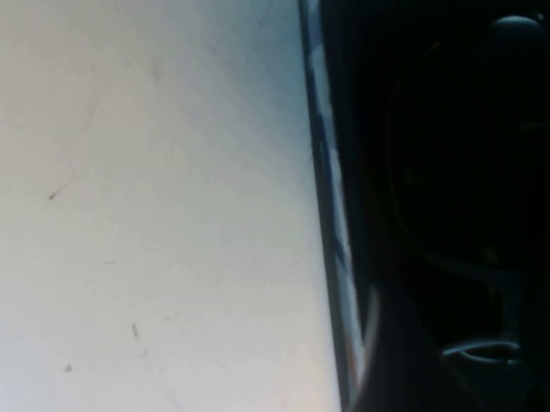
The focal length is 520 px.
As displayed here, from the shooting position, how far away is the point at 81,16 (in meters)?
0.139

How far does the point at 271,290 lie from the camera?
0.156m

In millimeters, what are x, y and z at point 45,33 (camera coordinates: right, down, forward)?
(-60, -48, 140)

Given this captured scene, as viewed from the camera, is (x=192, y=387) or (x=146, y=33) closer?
(x=146, y=33)

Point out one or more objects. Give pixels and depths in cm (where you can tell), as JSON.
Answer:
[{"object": "glasses", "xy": [473, 350]}, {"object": "case wall", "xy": [331, 215], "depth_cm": 15.1}]

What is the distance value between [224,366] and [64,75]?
97mm

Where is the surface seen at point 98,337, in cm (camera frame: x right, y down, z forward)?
(-5.2, 3.8, 15.8)

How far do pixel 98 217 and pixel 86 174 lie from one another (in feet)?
0.042

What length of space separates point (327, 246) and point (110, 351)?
0.074 metres

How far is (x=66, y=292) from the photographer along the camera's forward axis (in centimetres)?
15.5

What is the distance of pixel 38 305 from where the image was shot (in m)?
0.156

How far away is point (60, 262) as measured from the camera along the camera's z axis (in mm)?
153

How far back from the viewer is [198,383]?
0.162m

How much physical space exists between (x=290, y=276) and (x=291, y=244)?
0.010 meters

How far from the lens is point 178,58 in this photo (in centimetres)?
14.2

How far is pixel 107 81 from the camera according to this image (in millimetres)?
143
